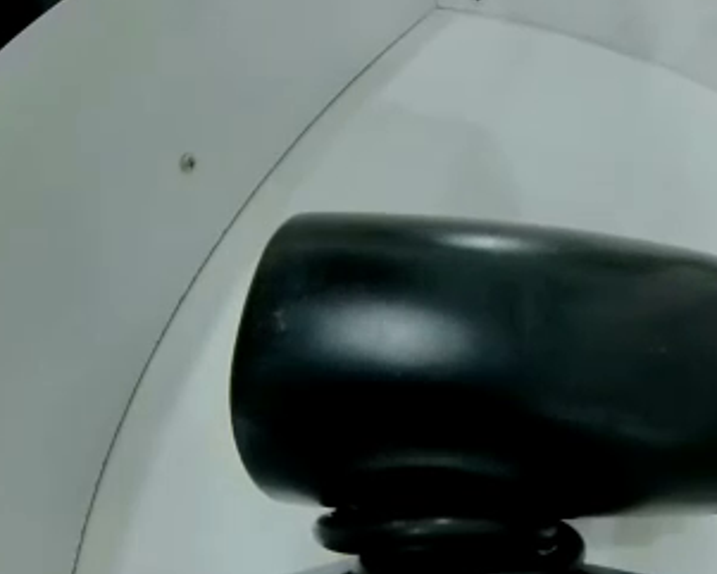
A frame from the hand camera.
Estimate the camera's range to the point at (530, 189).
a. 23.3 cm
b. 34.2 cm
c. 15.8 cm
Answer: c. 15.8 cm
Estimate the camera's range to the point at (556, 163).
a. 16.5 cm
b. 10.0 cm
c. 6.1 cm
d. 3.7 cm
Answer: a. 16.5 cm
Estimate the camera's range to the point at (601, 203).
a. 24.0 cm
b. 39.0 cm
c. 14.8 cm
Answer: c. 14.8 cm
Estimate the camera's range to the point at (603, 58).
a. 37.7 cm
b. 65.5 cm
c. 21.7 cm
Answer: c. 21.7 cm
